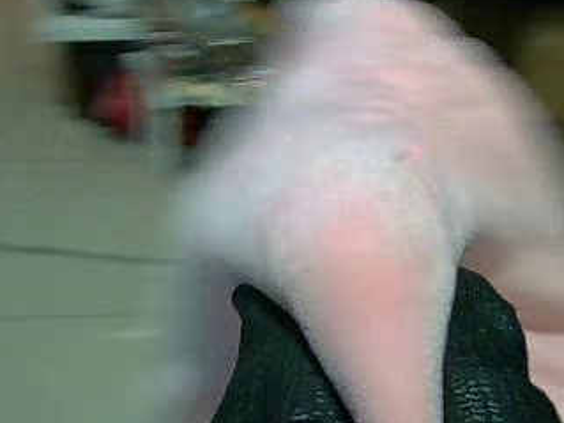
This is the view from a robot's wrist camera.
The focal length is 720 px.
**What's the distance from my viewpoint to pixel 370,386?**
It's roughly 6.1cm from the lens.

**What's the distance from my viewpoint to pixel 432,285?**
It's roughly 6.7cm from the lens.

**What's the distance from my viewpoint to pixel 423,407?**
It's roughly 6.0cm from the lens.

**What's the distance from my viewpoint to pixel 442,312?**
It's roughly 6.7cm from the lens.

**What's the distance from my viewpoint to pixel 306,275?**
It's roughly 6.7cm from the lens.

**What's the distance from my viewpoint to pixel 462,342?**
It's roughly 6.6cm from the lens.

